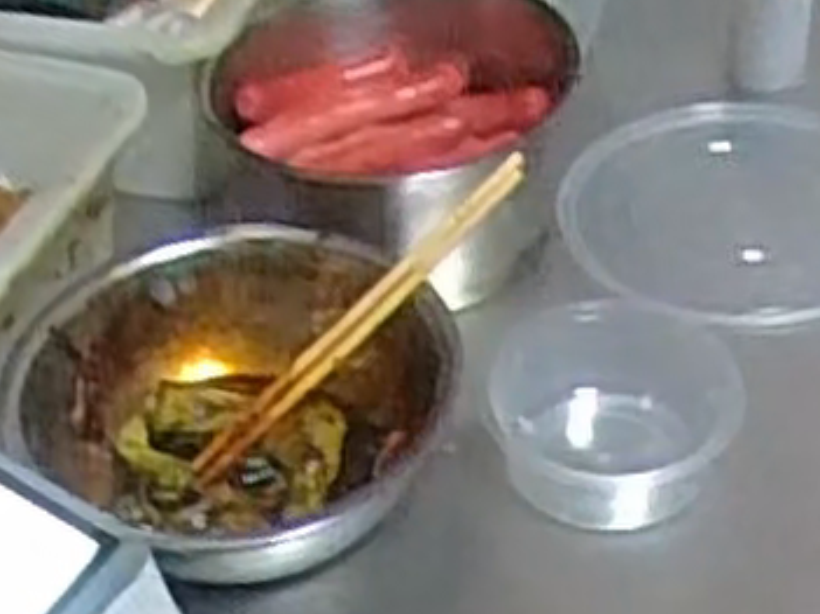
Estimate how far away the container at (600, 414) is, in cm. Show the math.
Opposite edges: (488, 414), (745, 414)
Physical size: about 10.9 cm
Apparent size = 745 - 488 = 257 px
Focal length: about 1690 px
Depth = focal length * physical size / apparent size = 1690 * 10.9 / 257 = 71.7 cm
